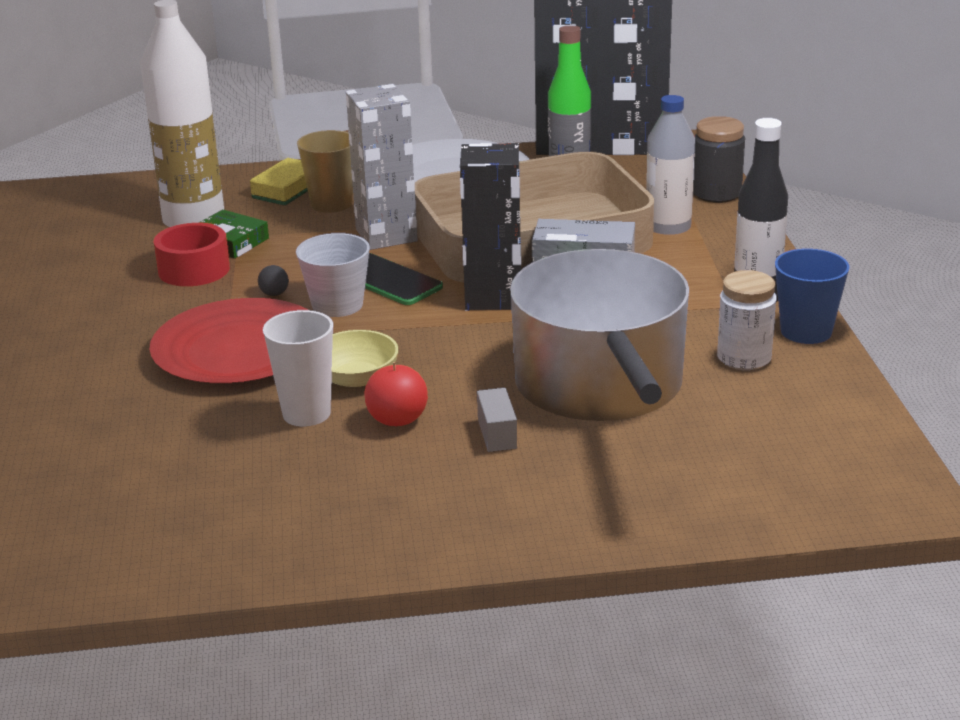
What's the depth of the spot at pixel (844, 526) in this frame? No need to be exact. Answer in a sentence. Judging by eye, the spot at pixel (844, 526) is 5 feet from the camera.
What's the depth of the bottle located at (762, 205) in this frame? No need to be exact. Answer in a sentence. Judging by eye, the bottle located at (762, 205) is 6 feet from the camera.
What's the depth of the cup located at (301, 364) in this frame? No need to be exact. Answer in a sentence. Judging by eye, the cup located at (301, 364) is 6 feet from the camera.
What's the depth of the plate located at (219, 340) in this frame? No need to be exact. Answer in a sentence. Judging by eye, the plate located at (219, 340) is 6 feet from the camera.
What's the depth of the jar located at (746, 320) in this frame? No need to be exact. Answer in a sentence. Judging by eye, the jar located at (746, 320) is 6 feet from the camera.
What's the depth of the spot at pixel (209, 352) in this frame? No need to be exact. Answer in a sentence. Judging by eye, the spot at pixel (209, 352) is 6 feet from the camera.
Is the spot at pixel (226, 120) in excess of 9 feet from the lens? Yes.
